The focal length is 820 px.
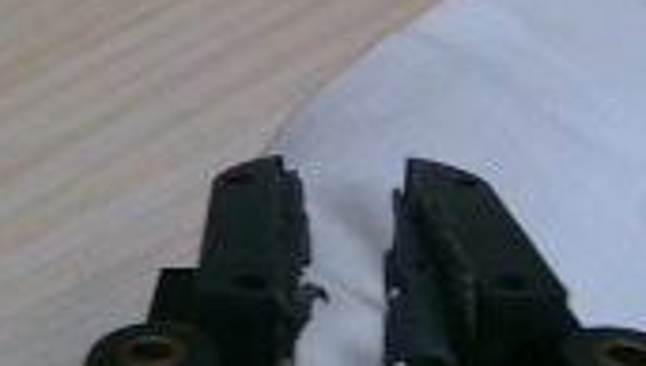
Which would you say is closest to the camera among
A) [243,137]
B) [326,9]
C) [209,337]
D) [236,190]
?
[209,337]

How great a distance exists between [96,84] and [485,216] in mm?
94

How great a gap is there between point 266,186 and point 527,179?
0.266 ft

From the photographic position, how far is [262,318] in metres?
0.078

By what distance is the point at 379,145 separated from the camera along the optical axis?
16.0 centimetres

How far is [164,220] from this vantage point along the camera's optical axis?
14.7 centimetres

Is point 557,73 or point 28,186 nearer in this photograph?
point 28,186

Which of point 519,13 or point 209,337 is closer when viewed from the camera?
point 209,337

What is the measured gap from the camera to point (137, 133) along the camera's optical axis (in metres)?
0.156

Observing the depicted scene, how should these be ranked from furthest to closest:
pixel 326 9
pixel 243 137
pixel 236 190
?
pixel 326 9 > pixel 243 137 > pixel 236 190

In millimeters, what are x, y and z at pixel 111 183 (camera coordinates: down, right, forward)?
(0, -39, 149)

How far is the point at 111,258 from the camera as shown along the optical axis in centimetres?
14.1

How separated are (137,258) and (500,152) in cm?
7.5

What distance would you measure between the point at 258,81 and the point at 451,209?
3.14 inches

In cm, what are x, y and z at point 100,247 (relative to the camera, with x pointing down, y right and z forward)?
(1.1, -3.9, 14.2)

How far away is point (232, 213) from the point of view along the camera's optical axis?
93 millimetres

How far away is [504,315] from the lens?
7.8 centimetres

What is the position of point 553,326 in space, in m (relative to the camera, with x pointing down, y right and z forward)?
(0.014, 0.022, 0.079)

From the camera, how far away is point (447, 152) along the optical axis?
0.164 meters

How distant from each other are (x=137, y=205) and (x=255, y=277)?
72 mm

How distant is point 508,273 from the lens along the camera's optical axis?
0.082m

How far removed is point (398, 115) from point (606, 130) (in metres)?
0.045

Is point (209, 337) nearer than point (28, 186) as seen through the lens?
Yes
